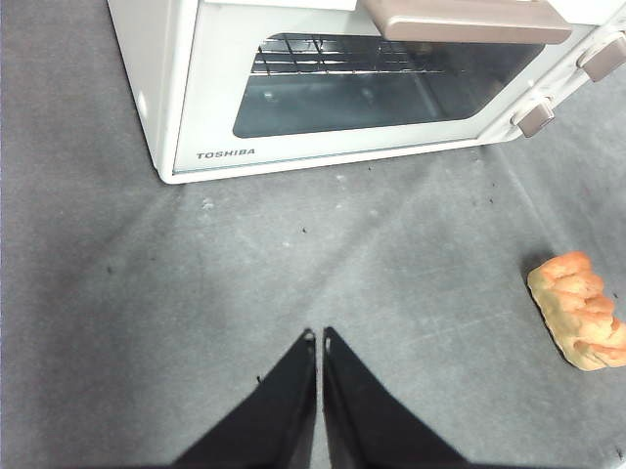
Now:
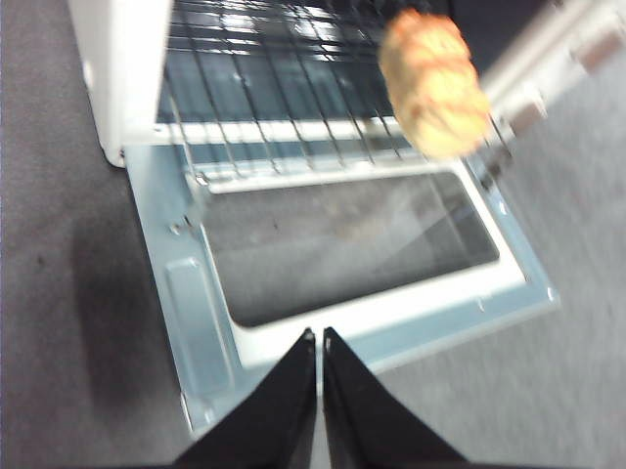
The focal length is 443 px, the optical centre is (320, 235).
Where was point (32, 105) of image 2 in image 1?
[89, 128]
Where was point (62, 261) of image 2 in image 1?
[126, 268]
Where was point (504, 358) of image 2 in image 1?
[511, 344]
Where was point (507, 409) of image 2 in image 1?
[513, 391]
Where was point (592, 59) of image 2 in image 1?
[594, 71]
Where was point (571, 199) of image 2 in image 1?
[577, 194]
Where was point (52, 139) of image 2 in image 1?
[108, 159]
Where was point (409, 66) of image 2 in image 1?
moved
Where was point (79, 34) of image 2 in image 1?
[131, 67]
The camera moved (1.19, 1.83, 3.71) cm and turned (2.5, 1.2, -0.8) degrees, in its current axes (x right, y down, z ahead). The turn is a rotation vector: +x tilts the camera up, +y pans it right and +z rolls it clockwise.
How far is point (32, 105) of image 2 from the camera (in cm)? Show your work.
Same point in image 1: (89, 128)
Lens distortion: small
Without the rotation = (89, 128) rotated by (-2.5, -1.2, 0.8) degrees = (81, 144)
Disparity in x = 81 - 32 = 49 px
Pixels from centre = 81 - 320 = -239 px
Depth = (focal length · move right - pixels from centre · move ahead) / disparity = (443 · 1.19 - (-239) · 3.71) / 49 = (527.17 - (-886.69)) / 49 = 1413.86 / 49 = 28.9 cm
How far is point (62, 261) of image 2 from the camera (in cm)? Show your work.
Same point in image 1: (126, 268)
Lens distortion: small
Without the rotation = (126, 268) rotated by (-2.5, -1.2, 0.8) degrees = (113, 285)
Disparity in x = 113 - 62 = 51 px
Pixels from centre = 113 - 320 = -207 px
Depth = (focal length · move right - pixels from centre · move ahead) / disparity = (443 · 1.19 - (-207) · 3.71) / 51 = (527.17 - (-767.97)) / 51 = 1295.14 / 51 = 25.4 cm
